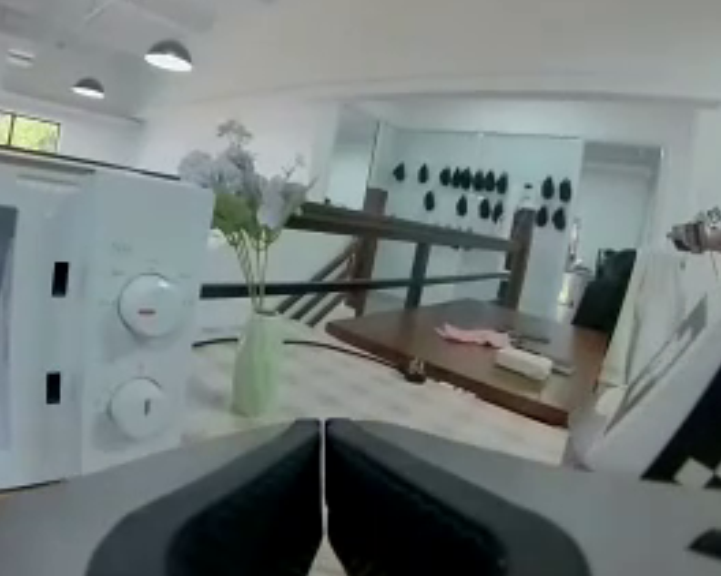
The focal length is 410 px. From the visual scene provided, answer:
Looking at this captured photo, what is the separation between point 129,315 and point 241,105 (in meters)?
4.989

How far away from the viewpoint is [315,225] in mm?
1085

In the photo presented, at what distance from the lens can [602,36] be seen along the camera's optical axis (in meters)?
2.461

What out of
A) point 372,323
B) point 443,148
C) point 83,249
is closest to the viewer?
point 83,249

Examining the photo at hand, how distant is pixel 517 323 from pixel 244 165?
1.250 metres

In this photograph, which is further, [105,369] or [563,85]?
[563,85]

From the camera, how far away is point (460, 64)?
3.065m

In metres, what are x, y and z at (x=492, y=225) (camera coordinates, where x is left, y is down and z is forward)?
(-1.575, -0.717, 4.790)

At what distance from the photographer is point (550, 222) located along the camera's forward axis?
14.568 ft

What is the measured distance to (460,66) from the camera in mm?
3068

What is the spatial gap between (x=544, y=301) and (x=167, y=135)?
5.279 m

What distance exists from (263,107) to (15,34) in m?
3.562

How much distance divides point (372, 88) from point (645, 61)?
7.399 ft

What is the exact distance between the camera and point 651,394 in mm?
109

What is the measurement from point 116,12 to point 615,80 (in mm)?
5311

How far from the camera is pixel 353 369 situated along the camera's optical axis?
2.308 feet

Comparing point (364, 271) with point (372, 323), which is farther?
point (364, 271)

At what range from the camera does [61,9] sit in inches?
141.91

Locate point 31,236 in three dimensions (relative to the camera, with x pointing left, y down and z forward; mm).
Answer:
(201, -26, 208)

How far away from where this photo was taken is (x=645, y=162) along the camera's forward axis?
403.5 centimetres

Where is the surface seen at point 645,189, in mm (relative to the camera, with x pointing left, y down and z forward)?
(-3195, -994, 4093)

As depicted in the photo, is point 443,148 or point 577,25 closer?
point 577,25

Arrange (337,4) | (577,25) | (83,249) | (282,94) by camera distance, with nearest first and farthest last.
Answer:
(83,249), (577,25), (337,4), (282,94)
